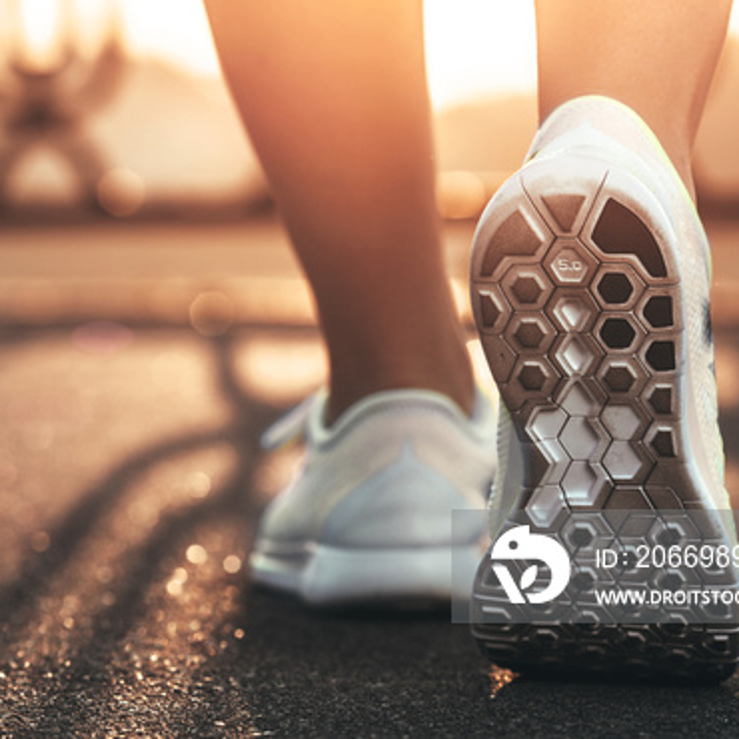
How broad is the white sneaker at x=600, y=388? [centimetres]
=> That'd be about 8.2cm.
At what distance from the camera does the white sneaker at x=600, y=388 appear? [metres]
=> About 0.812m from the camera.
